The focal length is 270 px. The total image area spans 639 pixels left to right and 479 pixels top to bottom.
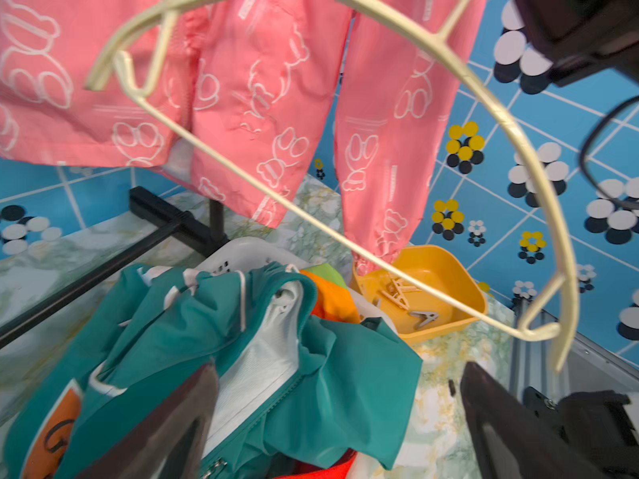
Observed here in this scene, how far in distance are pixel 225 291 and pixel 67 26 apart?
0.758 feet

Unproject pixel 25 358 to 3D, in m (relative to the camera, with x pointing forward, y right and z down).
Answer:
(0.342, -0.342, 0.129)

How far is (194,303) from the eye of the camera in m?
0.251

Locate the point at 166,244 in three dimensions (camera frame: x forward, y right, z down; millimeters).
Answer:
(496, -271, 7)

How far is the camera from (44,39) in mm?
207

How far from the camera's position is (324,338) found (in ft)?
0.868

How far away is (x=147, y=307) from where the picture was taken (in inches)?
10.07

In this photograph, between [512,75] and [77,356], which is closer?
[77,356]

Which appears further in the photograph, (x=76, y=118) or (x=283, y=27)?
(x=76, y=118)

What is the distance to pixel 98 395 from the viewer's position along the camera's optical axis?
204 millimetres

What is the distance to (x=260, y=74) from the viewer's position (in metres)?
0.238

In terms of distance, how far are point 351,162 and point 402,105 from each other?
70 mm

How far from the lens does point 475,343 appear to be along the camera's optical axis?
0.498 metres

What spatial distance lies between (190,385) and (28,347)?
0.416 meters

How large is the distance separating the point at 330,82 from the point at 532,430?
26.9 cm

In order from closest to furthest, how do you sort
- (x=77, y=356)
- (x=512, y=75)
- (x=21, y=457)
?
(x=21, y=457) < (x=77, y=356) < (x=512, y=75)

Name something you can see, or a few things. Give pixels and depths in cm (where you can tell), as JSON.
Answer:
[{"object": "bare cream hanger", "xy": [519, 137]}, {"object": "green jacket", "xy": [186, 324], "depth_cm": 24.1}]

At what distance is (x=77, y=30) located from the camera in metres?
0.210
